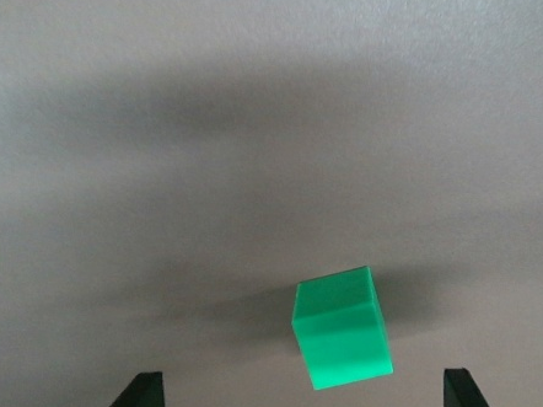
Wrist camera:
Estimate the distance from the camera to the green cube @ (340, 327).
Answer:
191mm
Could a parallel gripper set to 10mm close around the green cube @ (340, 327)?
Answer:
no
